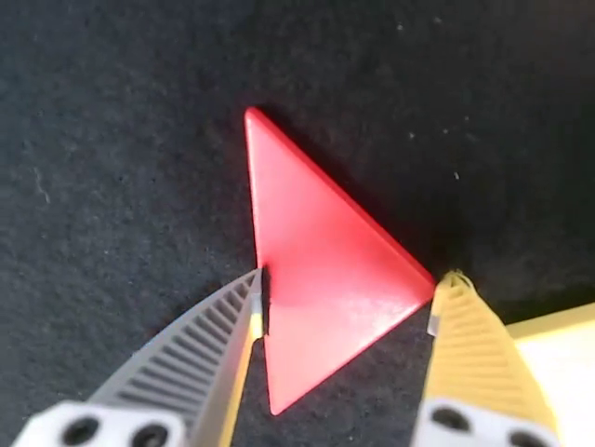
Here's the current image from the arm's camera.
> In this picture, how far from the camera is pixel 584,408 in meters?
0.123 m
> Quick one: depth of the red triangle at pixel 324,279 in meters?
0.123 m
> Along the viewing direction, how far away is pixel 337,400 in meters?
0.145 m
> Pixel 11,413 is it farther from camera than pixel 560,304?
yep
